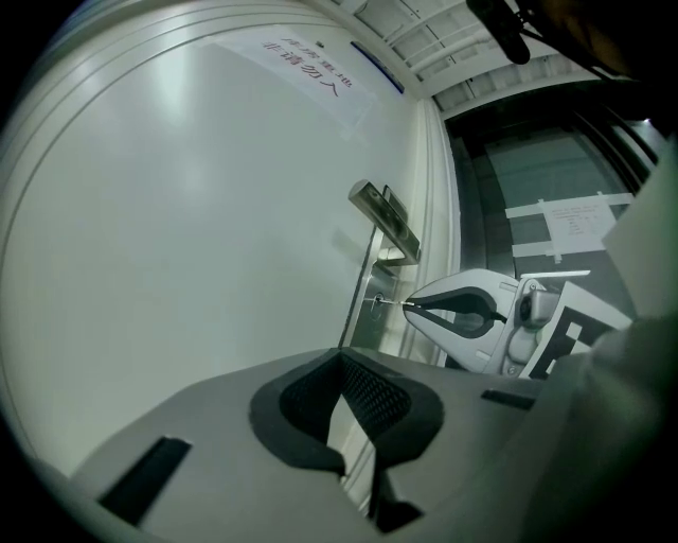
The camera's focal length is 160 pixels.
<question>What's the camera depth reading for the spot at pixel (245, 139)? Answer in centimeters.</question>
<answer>12.6 cm.</answer>
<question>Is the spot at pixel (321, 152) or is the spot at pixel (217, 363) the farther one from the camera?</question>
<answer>The spot at pixel (321, 152).</answer>
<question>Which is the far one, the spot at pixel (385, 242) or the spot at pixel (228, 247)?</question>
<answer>The spot at pixel (385, 242).</answer>
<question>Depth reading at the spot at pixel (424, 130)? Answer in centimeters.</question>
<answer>41.8 cm.</answer>
